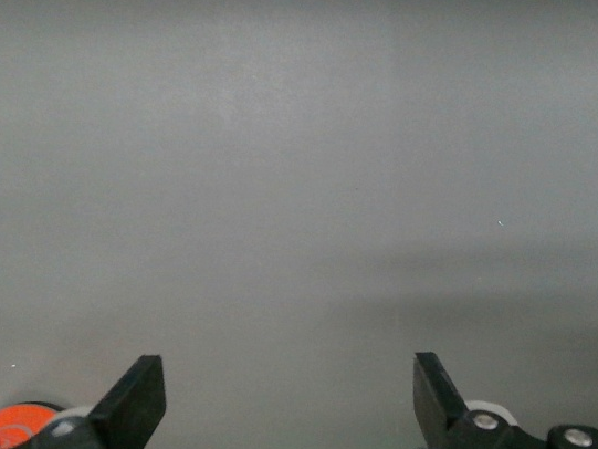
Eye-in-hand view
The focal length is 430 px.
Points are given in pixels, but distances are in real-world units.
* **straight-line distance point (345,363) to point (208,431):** 0.234 m
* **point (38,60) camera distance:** 0.570 m
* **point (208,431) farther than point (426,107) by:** 0.113 m
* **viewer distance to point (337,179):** 0.556 m
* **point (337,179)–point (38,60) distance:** 0.423 m
